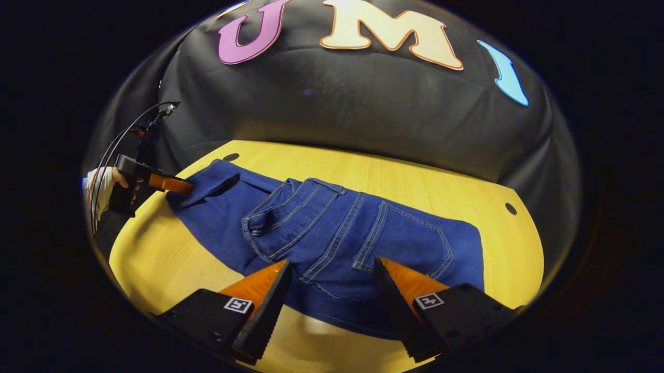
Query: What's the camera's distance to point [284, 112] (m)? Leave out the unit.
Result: 0.456
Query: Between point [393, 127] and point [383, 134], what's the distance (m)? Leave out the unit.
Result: 0.042
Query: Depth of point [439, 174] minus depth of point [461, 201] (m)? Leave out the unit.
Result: 0.097
